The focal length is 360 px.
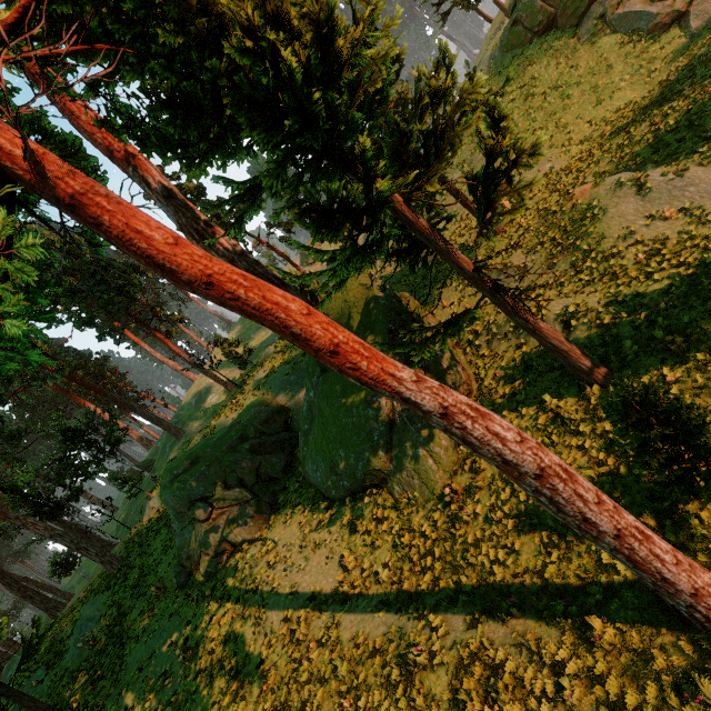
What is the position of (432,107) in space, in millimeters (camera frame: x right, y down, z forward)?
(1987, -6390, 9148)

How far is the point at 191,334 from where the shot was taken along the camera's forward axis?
62.7 metres

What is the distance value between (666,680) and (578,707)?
152 centimetres

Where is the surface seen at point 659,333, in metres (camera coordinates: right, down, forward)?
(8.91, -0.64, 10.43)

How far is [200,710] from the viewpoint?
11.8m

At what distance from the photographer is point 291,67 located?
6.26 meters

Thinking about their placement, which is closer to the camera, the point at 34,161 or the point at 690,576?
the point at 34,161

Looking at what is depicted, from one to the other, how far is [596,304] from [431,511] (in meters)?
9.61

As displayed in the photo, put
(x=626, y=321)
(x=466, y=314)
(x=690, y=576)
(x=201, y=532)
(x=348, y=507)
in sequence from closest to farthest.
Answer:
(x=690, y=576), (x=466, y=314), (x=626, y=321), (x=348, y=507), (x=201, y=532)

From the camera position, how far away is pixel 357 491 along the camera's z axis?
14.9 m

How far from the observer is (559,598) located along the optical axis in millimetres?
8047

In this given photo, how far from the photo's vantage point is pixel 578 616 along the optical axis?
24.6 feet

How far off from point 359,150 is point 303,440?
555 inches

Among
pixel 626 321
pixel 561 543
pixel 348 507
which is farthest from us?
pixel 348 507

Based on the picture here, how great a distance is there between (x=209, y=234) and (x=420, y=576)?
14724mm

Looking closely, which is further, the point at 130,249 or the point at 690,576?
the point at 690,576

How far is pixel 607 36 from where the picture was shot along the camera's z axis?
23391 mm

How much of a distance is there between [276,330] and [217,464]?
1570 cm

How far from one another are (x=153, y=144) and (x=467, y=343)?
1399 cm

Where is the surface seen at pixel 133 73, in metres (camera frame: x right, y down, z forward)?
(-4.64, -5.90, 7.45)

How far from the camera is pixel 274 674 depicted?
35.7ft

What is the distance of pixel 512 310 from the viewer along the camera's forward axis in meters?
9.91

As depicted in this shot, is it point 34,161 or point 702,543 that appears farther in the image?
point 702,543
